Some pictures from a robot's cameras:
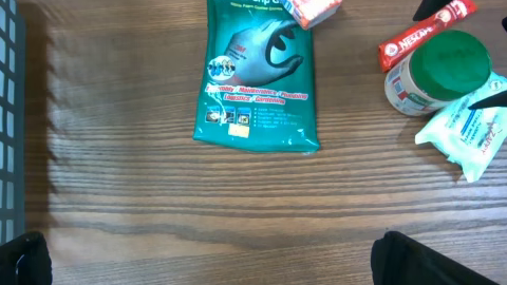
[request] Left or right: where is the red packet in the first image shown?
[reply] Right.
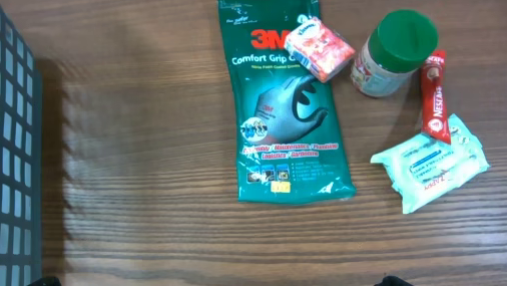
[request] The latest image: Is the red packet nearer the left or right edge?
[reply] Right.
